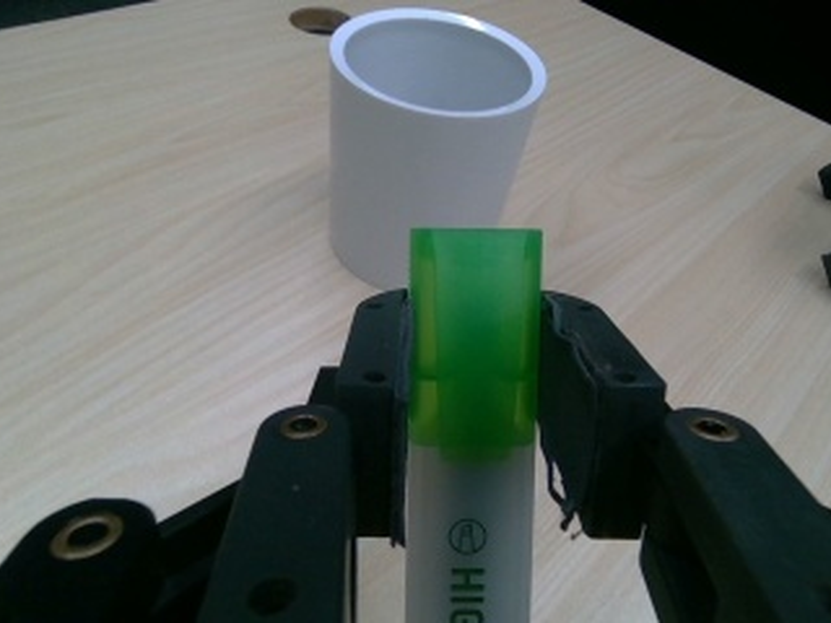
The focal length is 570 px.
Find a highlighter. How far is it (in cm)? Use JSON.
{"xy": [473, 266], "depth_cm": 9.2}
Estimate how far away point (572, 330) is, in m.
0.090
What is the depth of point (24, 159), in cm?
28.9
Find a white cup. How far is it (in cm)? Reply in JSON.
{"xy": [440, 81], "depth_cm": 26.5}
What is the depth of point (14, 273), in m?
0.242
